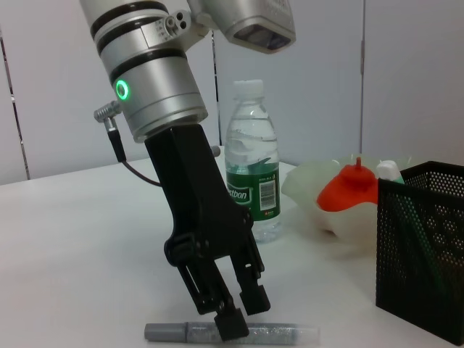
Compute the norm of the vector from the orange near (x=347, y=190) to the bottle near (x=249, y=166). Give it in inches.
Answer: Straight line: 4.6 in.
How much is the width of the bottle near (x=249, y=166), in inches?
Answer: Approximately 2.3 in.
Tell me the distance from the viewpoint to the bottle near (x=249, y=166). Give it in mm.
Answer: Approximately 460 mm.
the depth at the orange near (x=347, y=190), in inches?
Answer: Close to 19.3 in.
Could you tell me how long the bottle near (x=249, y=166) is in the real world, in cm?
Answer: I make the bottle near (x=249, y=166) about 17.5 cm.
